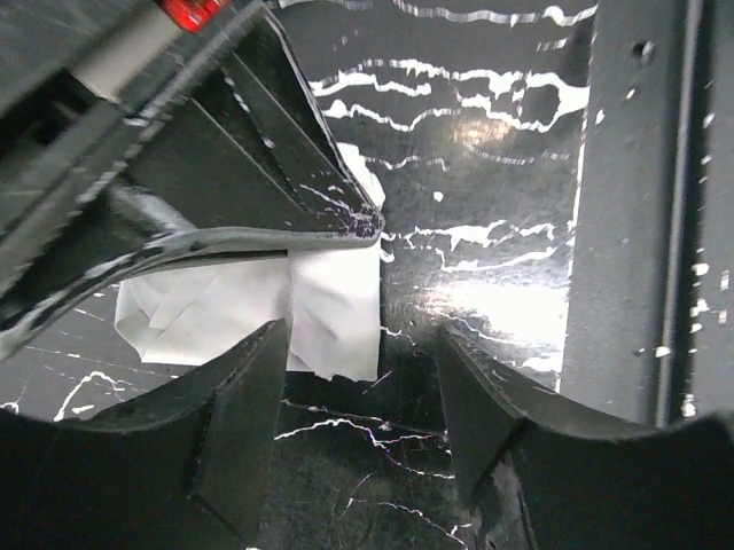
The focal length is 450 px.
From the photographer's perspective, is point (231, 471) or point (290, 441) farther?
point (290, 441)

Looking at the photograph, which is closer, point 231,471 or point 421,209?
point 231,471

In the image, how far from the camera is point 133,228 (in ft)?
0.290

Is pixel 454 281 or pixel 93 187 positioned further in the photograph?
pixel 454 281

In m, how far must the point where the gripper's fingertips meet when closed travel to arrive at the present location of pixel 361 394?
0.040

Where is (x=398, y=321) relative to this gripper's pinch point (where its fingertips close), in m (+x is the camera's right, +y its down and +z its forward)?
(0.014, -0.002, 0.031)

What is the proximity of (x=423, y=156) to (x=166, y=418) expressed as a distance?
0.487 feet

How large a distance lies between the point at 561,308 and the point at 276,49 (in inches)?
5.19

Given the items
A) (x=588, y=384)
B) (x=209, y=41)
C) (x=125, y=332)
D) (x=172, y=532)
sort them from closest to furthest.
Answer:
(x=172, y=532)
(x=209, y=41)
(x=588, y=384)
(x=125, y=332)

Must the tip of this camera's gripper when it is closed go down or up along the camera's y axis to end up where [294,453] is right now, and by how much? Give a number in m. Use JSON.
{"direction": "down", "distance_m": 0.052}

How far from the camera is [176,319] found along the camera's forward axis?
0.193 metres

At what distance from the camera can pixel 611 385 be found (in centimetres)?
17.5

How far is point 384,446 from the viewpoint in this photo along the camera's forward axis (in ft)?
0.574

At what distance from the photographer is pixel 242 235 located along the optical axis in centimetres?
11.1

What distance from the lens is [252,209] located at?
0.116 meters

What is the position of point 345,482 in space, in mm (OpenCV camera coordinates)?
(-9, 81, 176)

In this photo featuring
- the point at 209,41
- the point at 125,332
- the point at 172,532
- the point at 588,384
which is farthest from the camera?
the point at 125,332

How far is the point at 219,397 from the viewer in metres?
0.084

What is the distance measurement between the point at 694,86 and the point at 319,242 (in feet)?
0.538

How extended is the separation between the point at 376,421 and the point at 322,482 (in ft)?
0.109

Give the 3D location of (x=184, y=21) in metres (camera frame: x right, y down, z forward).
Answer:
(-0.040, -0.056, 0.097)

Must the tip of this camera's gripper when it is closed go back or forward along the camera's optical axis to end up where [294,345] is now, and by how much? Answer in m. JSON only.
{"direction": "forward", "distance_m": 0.033}

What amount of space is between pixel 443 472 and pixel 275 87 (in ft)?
0.479

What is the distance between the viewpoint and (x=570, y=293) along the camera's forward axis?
0.179 m

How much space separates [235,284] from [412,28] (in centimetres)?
13.6

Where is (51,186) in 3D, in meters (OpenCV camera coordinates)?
(-0.054, -0.016, 0.075)

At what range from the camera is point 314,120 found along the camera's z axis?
0.444ft
